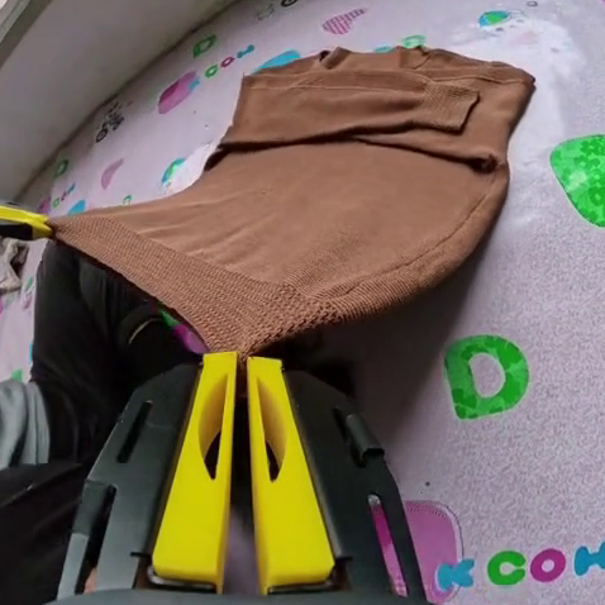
* **estimated depth of point (x=53, y=399):** 14.5 inches
* **more remote of point (x=87, y=353) and point (x=549, y=225):** point (x=87, y=353)
* **distance camera to point (x=520, y=343):** 12.9 inches
